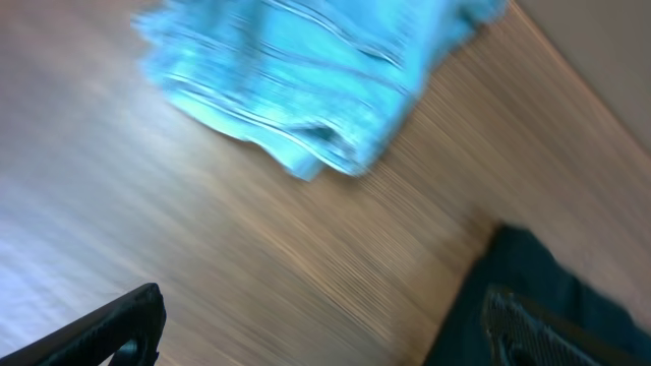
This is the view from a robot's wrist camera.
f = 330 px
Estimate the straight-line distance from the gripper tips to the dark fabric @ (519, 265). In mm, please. It's 342 mm.
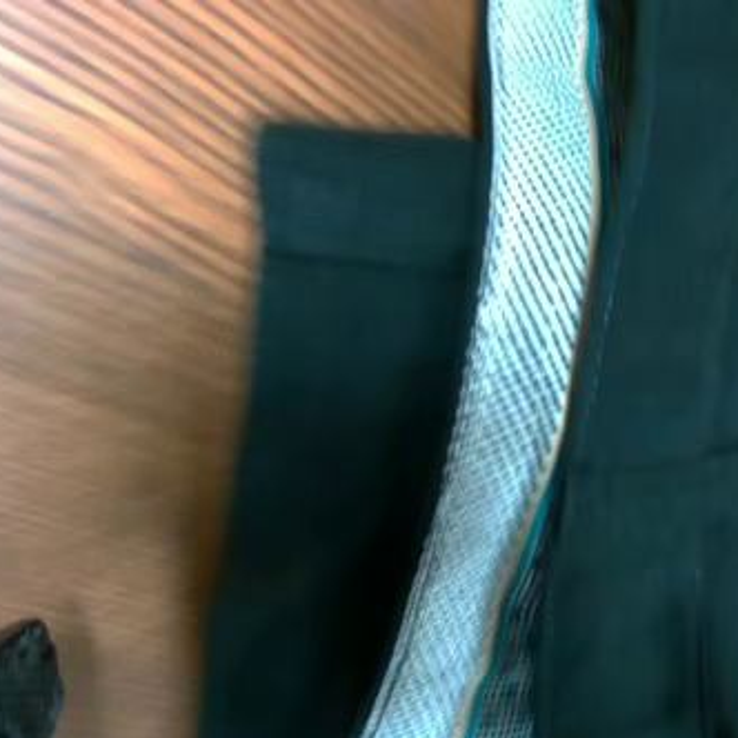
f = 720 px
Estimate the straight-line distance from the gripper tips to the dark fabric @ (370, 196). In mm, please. It's 72 mm.
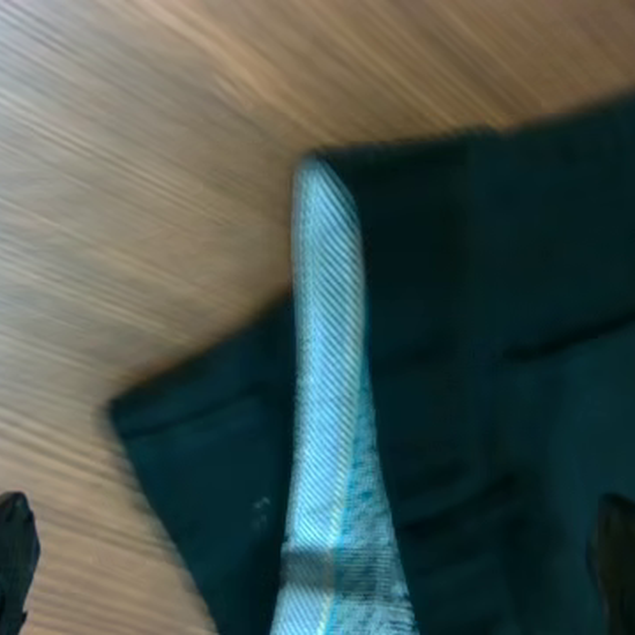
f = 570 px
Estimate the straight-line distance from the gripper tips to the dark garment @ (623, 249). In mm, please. It's 190 mm.
